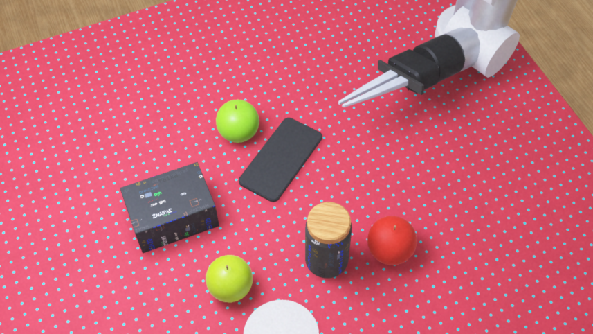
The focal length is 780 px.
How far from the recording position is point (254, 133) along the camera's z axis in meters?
1.234

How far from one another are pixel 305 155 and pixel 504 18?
38.6 centimetres

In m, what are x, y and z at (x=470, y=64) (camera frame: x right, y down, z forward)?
(0.281, -0.166, 1.258)

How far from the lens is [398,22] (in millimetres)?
1398

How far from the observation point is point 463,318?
109.2 centimetres

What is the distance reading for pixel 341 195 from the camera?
1203 millimetres

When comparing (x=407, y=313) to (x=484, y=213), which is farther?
(x=484, y=213)

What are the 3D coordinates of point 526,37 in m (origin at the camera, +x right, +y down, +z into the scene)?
(0.766, -0.430, 2.590)

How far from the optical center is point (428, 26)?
1392 mm

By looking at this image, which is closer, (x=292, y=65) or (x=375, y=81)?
(x=375, y=81)

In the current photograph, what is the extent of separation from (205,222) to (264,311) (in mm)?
160

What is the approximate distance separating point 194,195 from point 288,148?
0.187 meters

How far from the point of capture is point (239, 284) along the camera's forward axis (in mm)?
1067

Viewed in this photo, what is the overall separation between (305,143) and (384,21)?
1.004ft

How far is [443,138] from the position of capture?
1260 mm

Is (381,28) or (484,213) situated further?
(381,28)

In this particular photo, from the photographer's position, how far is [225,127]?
121.4cm
